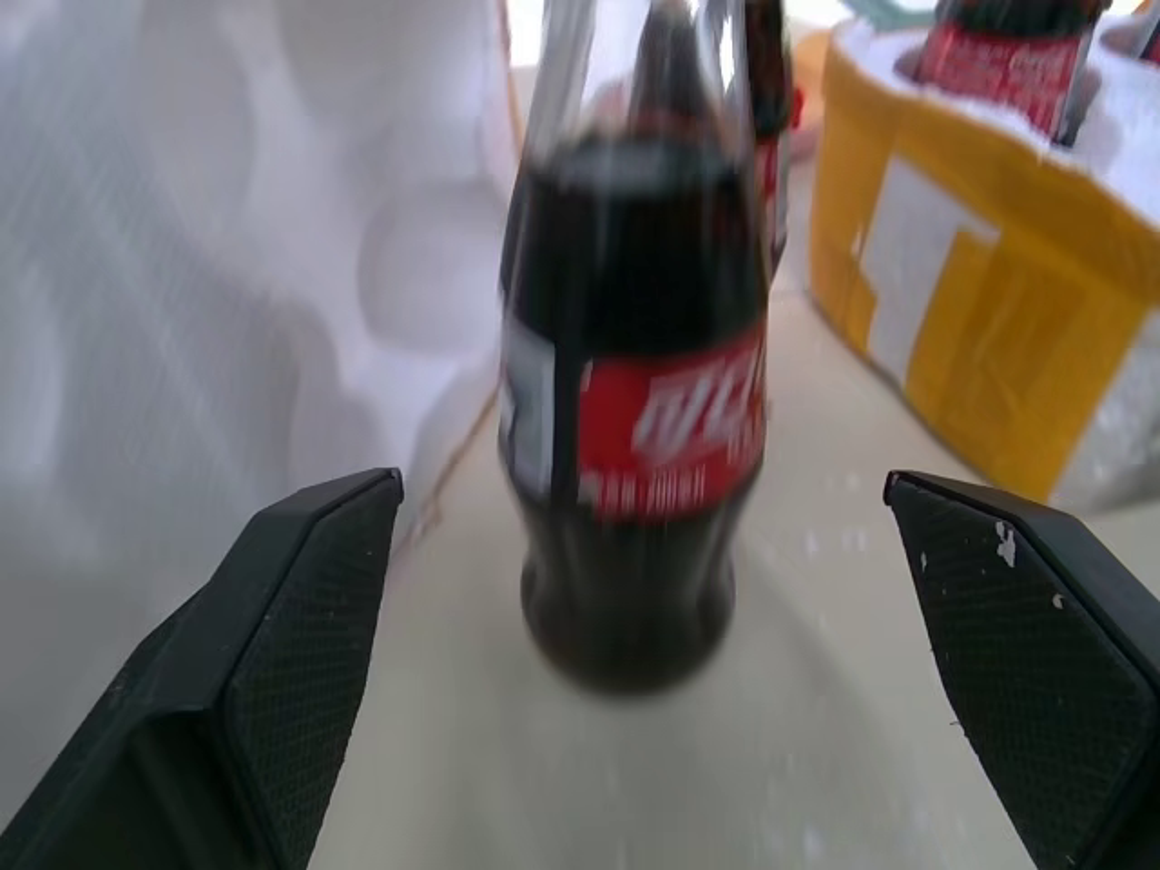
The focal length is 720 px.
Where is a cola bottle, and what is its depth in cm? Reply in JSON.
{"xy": [635, 312], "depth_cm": 11.8}
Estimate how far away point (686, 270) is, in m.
0.115
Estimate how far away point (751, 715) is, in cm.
18.6
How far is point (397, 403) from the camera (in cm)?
23.4
